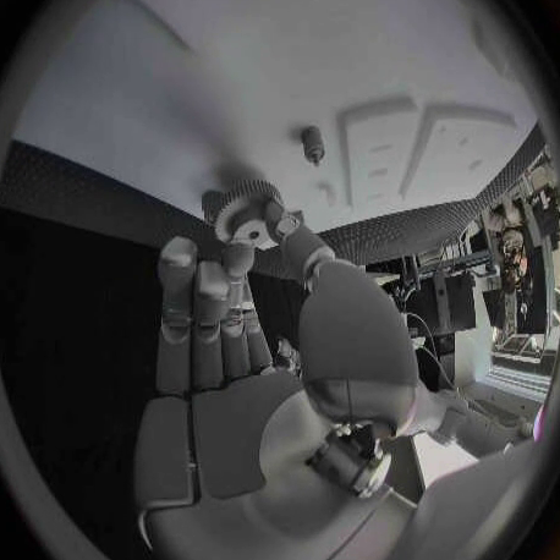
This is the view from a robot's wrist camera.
Distance of the spot at (351, 176) from the lens?
=> around 4.9 inches
Distance from camera: which is greater, the spot at (159, 137) or the spot at (151, 235)?
=> the spot at (151, 235)
Tell me how far into the scene the spot at (345, 237) sits, measured from the camera.
=> around 11.8 inches
Which of the spot at (301, 111) and the spot at (413, 173) is the camera farther from?
=> the spot at (413, 173)
How far apart, point to point, are the spot at (159, 137) and the spot at (151, 235)?
=> around 6.2 inches
